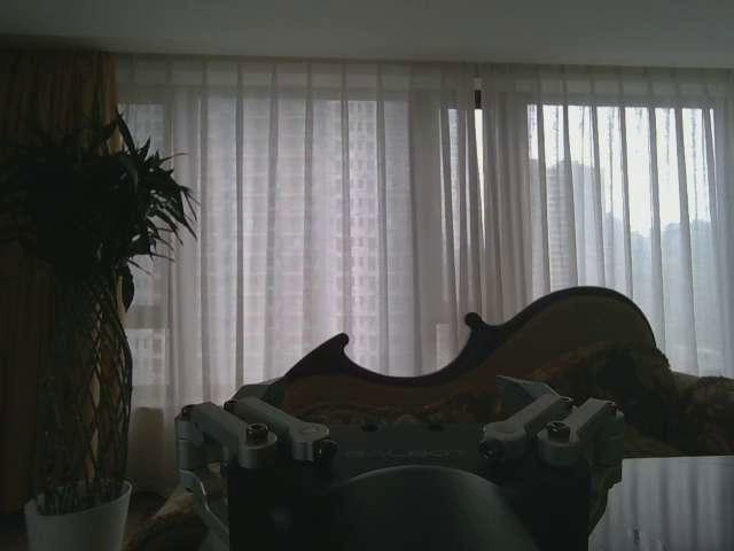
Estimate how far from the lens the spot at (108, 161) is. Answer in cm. 146.1
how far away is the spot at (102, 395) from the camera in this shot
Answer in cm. 167.8
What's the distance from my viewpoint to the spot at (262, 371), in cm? 234.0
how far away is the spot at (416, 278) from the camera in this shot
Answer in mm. 2438
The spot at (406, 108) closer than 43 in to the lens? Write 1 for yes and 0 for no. 0
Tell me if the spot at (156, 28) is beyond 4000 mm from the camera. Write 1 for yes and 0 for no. 0
